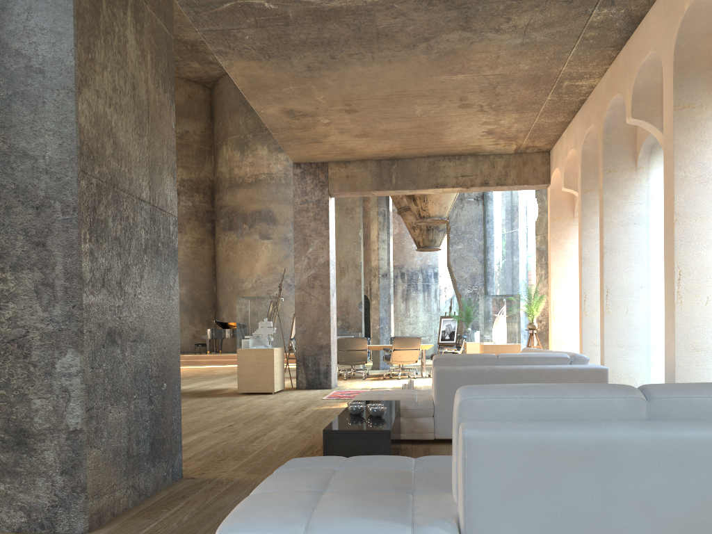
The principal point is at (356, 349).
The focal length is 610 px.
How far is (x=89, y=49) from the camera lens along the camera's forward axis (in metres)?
2.82

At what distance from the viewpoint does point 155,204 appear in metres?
3.51

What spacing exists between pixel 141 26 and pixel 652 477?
3.38 m

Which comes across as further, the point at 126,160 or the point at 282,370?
the point at 282,370

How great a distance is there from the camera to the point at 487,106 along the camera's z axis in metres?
7.95

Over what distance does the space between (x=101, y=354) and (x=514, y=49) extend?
5486 millimetres

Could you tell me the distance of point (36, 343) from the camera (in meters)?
2.76

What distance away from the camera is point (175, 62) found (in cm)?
2352

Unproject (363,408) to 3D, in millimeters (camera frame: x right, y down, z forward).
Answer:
(47, 375, 3898)

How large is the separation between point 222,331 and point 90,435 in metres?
20.5

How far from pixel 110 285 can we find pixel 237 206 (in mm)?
22393

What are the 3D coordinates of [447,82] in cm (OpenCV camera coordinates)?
(107, -314, 717)

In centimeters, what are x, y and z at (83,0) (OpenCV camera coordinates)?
(-124, -159, 278)

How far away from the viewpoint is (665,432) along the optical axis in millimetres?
1579

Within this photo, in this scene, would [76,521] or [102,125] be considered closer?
[76,521]

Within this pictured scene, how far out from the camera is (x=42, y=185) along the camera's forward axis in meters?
2.74

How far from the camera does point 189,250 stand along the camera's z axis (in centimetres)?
2519

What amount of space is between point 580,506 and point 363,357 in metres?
11.0

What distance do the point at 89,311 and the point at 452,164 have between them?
8.36 meters

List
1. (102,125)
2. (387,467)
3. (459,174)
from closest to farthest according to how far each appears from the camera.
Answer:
(387,467), (102,125), (459,174)

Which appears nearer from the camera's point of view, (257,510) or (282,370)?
(257,510)

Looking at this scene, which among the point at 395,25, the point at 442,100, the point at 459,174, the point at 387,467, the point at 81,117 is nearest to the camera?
the point at 387,467

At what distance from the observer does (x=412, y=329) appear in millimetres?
23605
